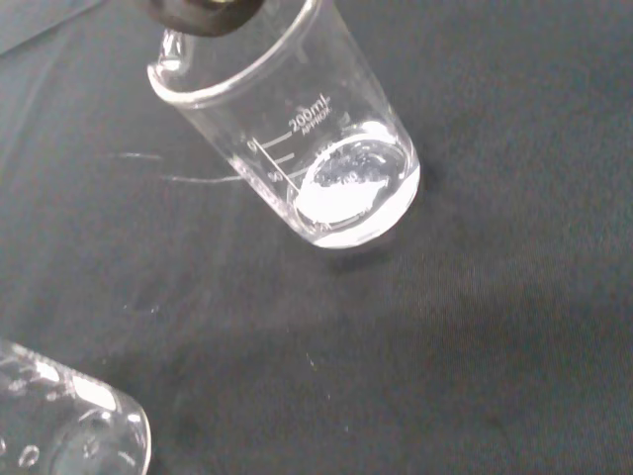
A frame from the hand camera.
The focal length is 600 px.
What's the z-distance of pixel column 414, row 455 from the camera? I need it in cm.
19.5 centimeters
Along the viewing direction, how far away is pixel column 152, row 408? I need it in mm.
261 millimeters
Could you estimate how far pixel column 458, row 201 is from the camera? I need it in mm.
240 millimeters
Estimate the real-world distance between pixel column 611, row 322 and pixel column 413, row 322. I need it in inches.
2.5 inches
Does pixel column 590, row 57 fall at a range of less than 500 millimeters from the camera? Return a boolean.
true
